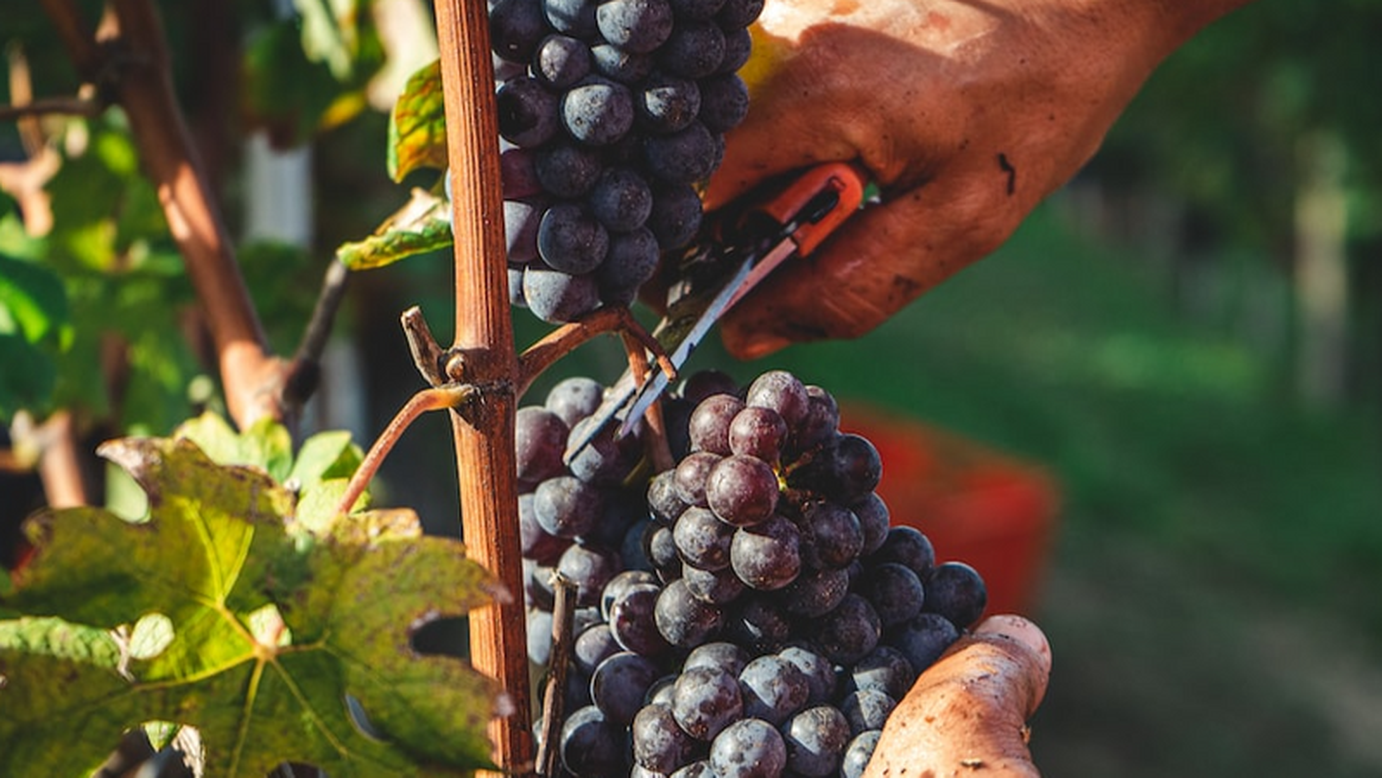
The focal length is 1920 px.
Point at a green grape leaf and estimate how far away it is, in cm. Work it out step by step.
Position in the image: (418, 125)
Edges: (401, 180), (432, 63)
Size in the image = sqrt((432 - 401)^2 + (180 - 63)^2) = 121 px
Actual size: about 3.7 cm
Depth = focal length * actual size / size in the image = 1920 * 3.7 / 121 = 58.7 cm
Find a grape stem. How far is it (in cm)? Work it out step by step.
Position in the image: (581, 337)
Edges: (453, 376), (650, 332)
Size in the image = sqrt((650 - 453)^2 + (376 - 332)^2) = 202 px
Actual size: about 5.5 cm
Depth = focal length * actual size / size in the image = 1920 * 5.5 / 202 = 52.3 cm
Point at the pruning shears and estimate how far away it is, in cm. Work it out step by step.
Position in the image: (733, 277)
Edges: (567, 457), (843, 163)
Size in the image = sqrt((843 - 567)^2 + (457 - 163)^2) = 403 px
Actual size: about 12.9 cm
Depth = focal length * actual size / size in the image = 1920 * 12.9 / 403 = 61.5 cm
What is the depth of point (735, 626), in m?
0.542
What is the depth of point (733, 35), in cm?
53.6
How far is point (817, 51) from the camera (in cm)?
61.4
